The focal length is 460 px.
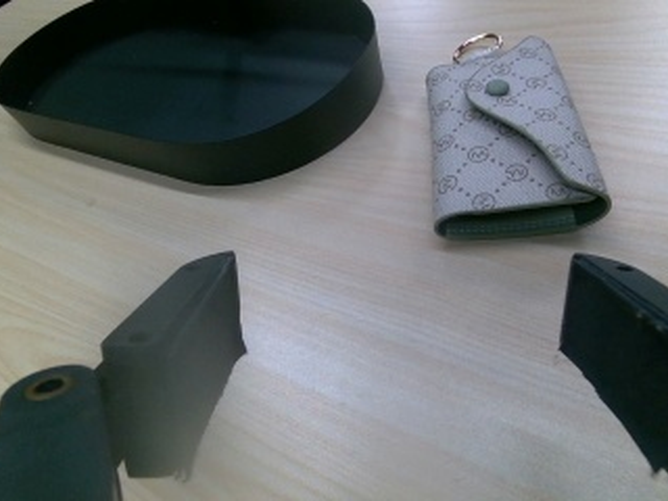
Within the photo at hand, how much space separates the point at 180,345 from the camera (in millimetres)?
70

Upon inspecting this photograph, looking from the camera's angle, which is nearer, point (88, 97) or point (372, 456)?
point (372, 456)

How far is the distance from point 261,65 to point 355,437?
25.0cm

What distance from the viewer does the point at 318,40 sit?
0.308 meters

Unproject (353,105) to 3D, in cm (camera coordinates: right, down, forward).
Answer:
(1.1, -7.6, 23.7)

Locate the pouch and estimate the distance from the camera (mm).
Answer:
(508, 136), 183 mm

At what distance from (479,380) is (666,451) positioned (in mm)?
86

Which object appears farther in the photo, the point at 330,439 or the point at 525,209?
the point at 525,209

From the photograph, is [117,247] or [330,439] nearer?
[330,439]

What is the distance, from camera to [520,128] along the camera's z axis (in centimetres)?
17.6

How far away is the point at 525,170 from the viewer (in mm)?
173

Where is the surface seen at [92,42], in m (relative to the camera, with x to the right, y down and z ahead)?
(-0.202, -0.175, 0.392)

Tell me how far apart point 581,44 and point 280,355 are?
0.765 feet

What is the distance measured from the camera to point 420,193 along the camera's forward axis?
208mm

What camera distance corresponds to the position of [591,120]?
0.687 feet

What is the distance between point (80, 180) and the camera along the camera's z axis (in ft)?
0.923

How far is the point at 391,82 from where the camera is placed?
0.266m

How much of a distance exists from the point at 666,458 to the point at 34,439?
0.286ft
